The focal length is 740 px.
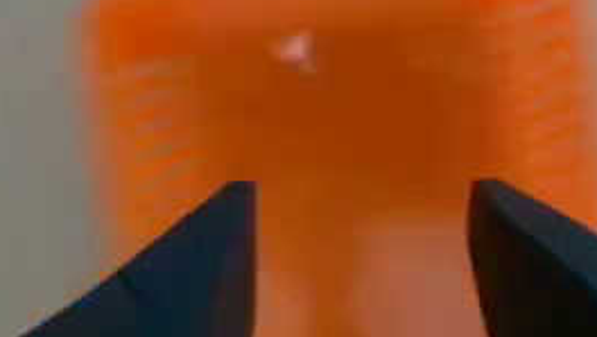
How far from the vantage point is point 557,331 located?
0.270 ft

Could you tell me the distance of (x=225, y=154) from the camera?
0.225 meters

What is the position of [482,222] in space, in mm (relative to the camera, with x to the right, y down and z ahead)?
(26, 7, 105)

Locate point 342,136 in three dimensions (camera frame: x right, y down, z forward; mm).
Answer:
(13, -10, 220)

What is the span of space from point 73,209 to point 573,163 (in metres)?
0.152

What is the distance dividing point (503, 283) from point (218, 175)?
14.0cm

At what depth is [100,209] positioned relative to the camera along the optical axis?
23.4cm

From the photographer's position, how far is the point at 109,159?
23.0 centimetres

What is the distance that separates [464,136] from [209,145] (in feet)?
0.249

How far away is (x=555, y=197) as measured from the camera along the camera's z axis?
216 mm

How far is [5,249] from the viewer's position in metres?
0.240

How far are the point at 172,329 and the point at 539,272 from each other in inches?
1.69

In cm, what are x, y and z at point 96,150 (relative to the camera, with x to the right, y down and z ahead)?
(-6.2, -0.6, 23.0)

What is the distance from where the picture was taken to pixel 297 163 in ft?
0.733

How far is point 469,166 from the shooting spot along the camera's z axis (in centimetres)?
21.8

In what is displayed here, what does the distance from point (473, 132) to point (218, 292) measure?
0.153 m

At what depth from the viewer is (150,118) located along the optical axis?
226 millimetres

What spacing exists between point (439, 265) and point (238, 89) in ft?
0.262
